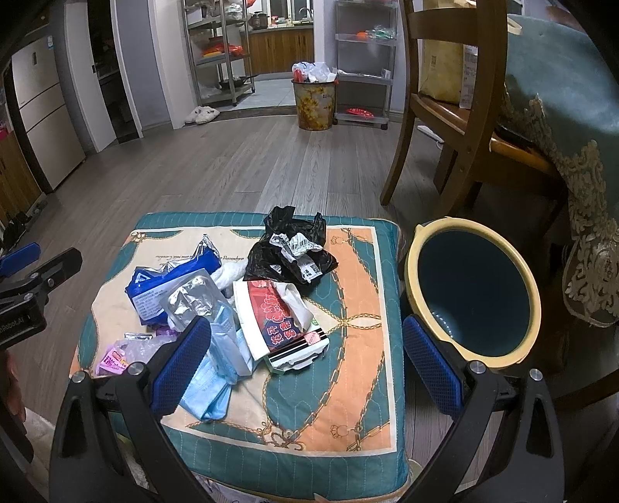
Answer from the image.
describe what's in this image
A robot gripper view of a home interior, with a pile of wrappers, a black plastic bag and other litter on a patterned cloth surface, a bin beside it and a wooden chair behind.

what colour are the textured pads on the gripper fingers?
blue

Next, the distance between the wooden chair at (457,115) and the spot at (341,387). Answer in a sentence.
They're about 48.7 centimetres apart.

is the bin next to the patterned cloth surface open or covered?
open

